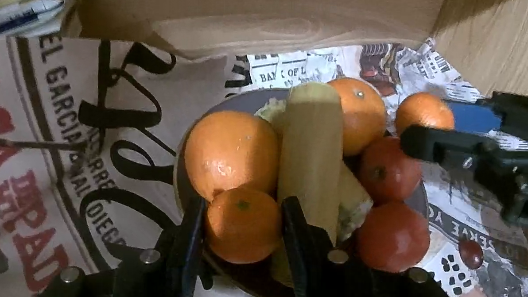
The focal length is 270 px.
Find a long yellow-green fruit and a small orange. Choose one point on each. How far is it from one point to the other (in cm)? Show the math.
Long yellow-green fruit: at (312, 135), depth ≈ 13.9 cm
Small orange: at (243, 221), depth ≈ 10.0 cm
Difference in the image plane ≈ 4.8 cm
Depth difference = 13.9 - 10.0 = 3.9 cm
Distance = √(difference in the image plane² + depth difference²) = √(4.8² + 3.9²) = 6.2 cm
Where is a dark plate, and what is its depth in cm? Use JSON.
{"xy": [255, 279], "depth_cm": 13.0}
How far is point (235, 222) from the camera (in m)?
0.100
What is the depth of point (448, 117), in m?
0.119
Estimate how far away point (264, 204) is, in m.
0.107
